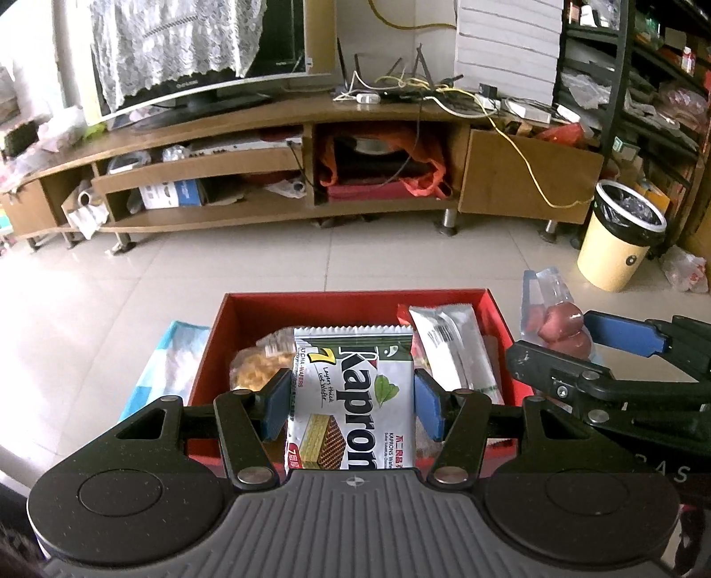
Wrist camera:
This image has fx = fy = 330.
### Where along the depth axis is the red cardboard box at pixel (x=351, y=302), counting from the camera (centimeters)?
around 33.9 cm

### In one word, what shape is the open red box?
Rectangular

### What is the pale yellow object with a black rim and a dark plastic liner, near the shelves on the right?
It is a trash bin.

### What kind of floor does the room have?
Pale, shiny tiles

